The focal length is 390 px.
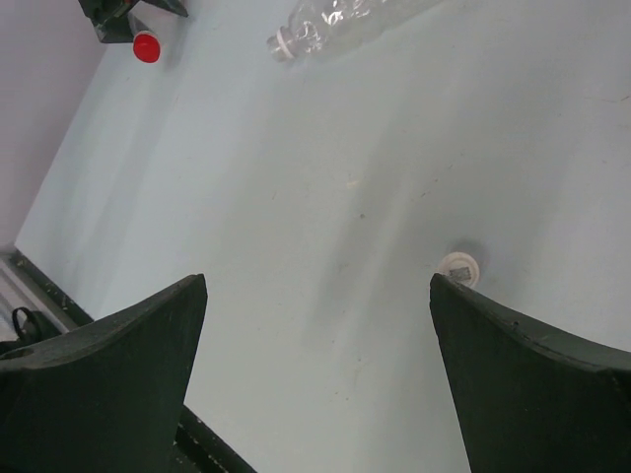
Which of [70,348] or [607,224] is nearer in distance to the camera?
[70,348]

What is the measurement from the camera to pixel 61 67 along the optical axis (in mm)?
656

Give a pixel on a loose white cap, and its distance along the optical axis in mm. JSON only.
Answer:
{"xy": [458, 267], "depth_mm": 299}

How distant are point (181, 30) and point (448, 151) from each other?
1.484 feet

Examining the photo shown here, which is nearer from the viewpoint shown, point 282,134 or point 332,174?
point 332,174

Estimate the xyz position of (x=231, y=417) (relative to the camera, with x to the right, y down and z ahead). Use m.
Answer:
(-0.085, 0.172, 0.369)

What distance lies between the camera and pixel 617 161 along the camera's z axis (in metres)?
0.269

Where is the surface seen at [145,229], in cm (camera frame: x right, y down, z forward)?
(-22.3, -1.3, 49.1)

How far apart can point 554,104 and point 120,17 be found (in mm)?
504

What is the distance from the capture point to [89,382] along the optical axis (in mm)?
76

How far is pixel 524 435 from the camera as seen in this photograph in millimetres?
80

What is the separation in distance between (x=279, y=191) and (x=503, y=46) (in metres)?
0.243

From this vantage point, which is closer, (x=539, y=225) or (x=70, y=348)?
(x=70, y=348)

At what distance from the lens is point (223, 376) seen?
0.383 meters

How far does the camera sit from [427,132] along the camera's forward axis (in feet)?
1.121

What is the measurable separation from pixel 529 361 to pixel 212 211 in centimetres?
40.5

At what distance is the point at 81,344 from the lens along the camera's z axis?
82 mm

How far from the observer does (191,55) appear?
53.4cm
